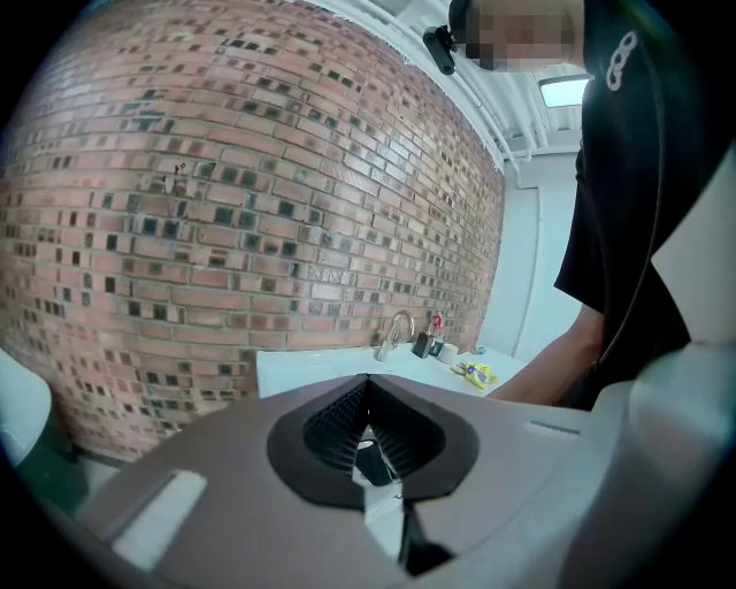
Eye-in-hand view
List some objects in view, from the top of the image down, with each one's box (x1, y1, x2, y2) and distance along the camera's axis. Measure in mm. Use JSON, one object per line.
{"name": "chrome faucet", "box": [376, 311, 414, 362], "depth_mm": 740}
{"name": "clear bottle with red label", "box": [429, 312, 444, 357], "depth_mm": 955}
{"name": "white cup", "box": [438, 343, 459, 366], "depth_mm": 895}
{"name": "yellow plastic package", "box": [452, 362, 498, 389], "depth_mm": 703}

